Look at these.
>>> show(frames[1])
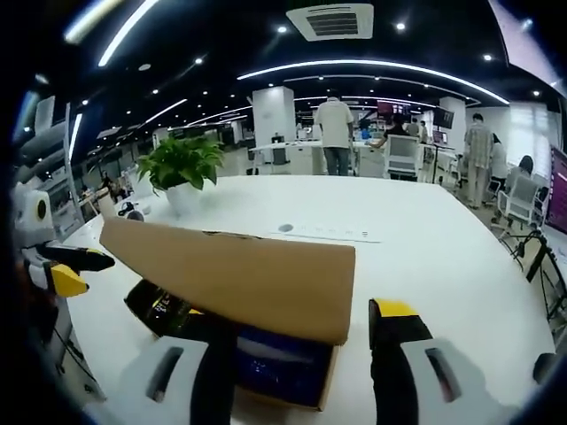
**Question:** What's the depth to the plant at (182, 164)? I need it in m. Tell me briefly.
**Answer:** The camera is 0.6 m from the plant at (182, 164).

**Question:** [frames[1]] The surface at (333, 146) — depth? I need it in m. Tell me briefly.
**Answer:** Maybe 2.5 m.

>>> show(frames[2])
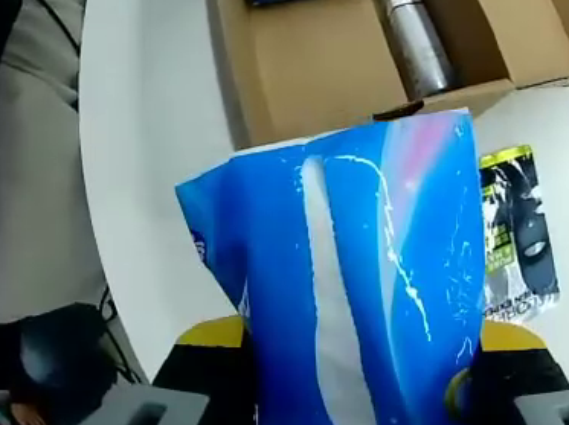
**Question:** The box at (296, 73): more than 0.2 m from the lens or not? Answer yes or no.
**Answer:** yes

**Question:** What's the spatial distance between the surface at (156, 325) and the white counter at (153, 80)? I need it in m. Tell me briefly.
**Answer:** It's about 0.2 m.

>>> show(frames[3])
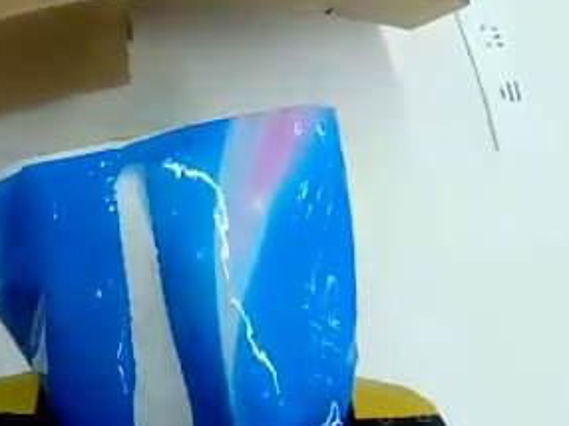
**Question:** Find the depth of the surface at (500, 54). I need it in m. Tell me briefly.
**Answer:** About 0.3 m from the camera.

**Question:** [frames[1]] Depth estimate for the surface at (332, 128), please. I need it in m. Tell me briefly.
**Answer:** I'd estimate 2.4 m.

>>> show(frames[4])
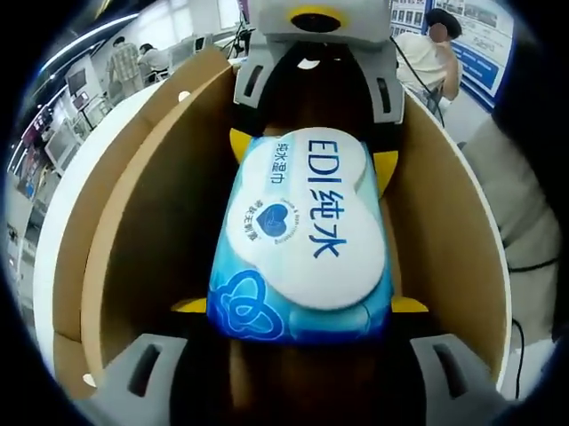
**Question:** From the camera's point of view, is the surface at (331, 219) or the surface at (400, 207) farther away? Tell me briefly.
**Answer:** The surface at (400, 207) is farther.

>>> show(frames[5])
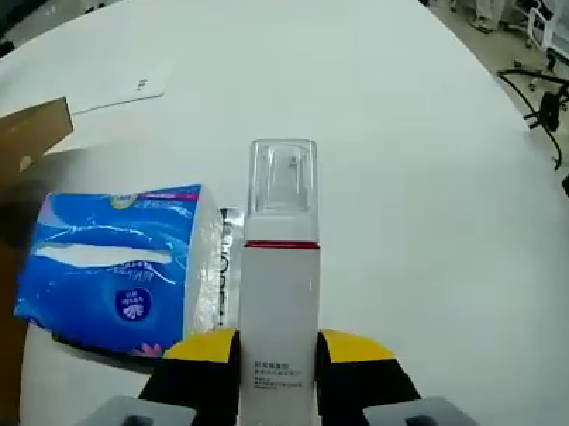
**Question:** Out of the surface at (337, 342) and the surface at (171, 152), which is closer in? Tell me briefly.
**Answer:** Closer: the surface at (337, 342)

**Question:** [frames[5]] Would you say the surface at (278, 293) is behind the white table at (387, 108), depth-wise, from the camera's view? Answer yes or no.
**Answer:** no

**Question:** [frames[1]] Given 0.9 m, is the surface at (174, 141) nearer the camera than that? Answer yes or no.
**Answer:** yes

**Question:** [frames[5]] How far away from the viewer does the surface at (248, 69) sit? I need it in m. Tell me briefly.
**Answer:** Looks like 0.3 m.

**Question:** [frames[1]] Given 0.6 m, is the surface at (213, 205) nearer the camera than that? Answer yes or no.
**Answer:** no

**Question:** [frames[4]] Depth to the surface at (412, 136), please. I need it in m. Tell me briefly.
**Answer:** Close to 0.1 m.

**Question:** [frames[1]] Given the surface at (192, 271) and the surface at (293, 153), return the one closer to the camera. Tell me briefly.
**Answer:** That's the surface at (192, 271).

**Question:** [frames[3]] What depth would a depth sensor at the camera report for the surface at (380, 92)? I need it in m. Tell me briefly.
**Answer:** About 0.2 m.

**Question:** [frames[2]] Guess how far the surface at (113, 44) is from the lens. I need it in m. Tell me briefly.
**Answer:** I'd estimate 0.3 m.

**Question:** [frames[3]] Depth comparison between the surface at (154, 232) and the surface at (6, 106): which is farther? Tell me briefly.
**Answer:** The more distant is the surface at (6, 106).

